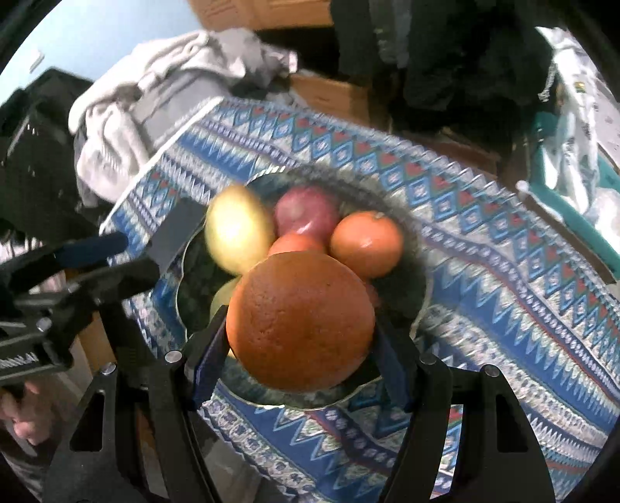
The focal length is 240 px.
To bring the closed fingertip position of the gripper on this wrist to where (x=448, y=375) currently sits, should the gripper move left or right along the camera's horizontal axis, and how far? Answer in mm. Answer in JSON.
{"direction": "right", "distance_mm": 49}

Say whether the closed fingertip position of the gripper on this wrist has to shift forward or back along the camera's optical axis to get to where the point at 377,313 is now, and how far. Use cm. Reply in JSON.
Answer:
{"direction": "back", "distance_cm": 2.6}

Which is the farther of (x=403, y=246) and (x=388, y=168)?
(x=388, y=168)

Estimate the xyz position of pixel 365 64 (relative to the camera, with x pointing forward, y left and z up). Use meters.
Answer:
(0.392, -0.144, 0.409)

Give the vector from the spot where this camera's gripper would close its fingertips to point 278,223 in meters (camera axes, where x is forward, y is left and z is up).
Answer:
(0.091, 0.021, 0.062)

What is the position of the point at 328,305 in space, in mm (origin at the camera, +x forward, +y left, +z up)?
(89, -11, -21)

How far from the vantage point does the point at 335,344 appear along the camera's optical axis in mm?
86

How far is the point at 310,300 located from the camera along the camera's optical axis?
8.9 cm

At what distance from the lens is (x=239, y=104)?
39.3cm

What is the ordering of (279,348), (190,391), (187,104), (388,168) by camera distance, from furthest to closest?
(187,104) → (388,168) → (279,348) → (190,391)

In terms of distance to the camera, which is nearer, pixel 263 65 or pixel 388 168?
pixel 388 168

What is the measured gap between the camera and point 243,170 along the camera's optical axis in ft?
1.075

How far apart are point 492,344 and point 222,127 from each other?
0.493m

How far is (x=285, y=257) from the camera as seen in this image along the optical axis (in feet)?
0.336

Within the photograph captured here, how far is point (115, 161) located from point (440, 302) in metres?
0.558

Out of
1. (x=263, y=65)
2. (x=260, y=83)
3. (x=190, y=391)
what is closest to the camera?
(x=190, y=391)

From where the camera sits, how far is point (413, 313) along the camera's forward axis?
0.162 m

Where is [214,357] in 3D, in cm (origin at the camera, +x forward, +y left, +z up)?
(8.3, 3.3, -4.2)

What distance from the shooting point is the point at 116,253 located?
0.142 m

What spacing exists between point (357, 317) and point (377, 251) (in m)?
0.106

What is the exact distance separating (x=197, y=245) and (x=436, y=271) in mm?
254

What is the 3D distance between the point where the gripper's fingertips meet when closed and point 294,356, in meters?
0.045

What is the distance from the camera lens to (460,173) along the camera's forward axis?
0.229 metres

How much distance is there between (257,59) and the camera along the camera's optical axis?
529 millimetres

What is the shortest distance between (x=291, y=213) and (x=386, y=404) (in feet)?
0.622

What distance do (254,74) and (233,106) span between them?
0.292 m

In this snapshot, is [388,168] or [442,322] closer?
[442,322]
